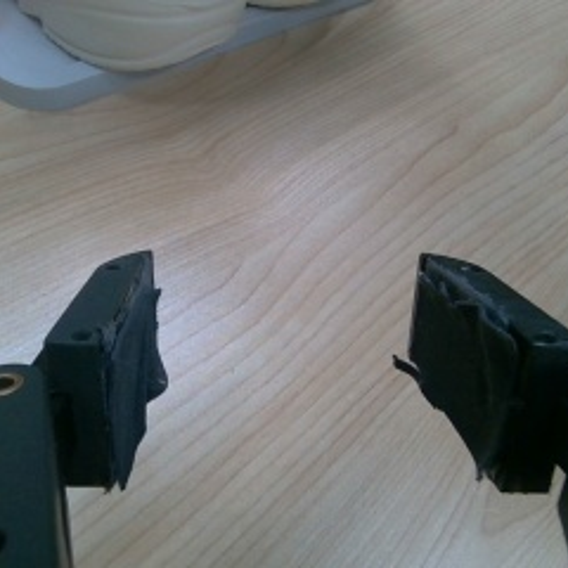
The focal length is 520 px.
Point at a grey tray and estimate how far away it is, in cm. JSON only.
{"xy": [29, 72], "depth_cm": 19.5}
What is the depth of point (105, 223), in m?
0.189
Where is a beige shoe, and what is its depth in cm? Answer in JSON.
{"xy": [121, 34], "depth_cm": 18.8}
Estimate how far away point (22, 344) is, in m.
0.163
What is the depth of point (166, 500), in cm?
15.6
